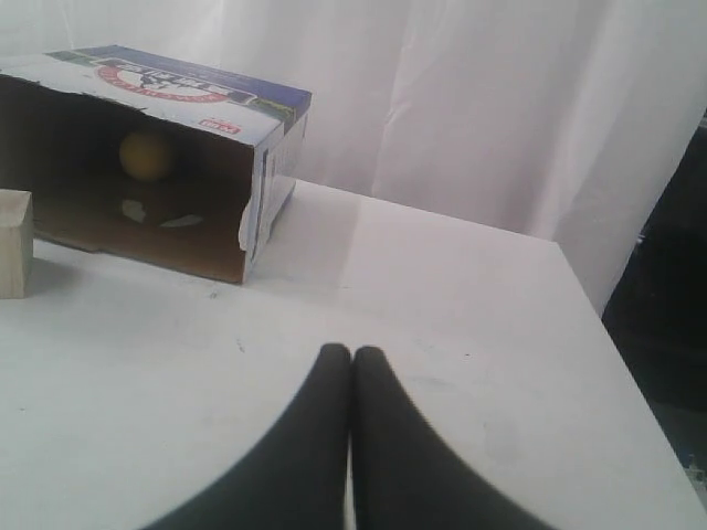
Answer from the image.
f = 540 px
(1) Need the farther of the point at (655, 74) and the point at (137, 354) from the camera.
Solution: The point at (655, 74)
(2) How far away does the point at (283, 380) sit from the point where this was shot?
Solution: Approximately 39.8 centimetres
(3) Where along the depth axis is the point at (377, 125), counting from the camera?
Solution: Approximately 80.7 centimetres
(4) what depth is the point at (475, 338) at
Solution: Approximately 50.4 centimetres
